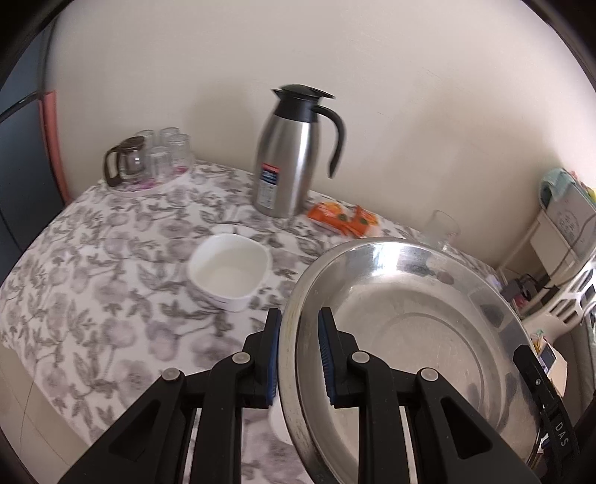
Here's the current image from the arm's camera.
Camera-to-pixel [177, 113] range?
53.0 cm
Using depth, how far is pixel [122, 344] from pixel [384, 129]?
67.4 cm
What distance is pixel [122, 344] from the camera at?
23.9 cm
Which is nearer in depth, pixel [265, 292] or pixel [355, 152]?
pixel [265, 292]
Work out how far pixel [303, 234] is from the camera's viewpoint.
46.9 cm
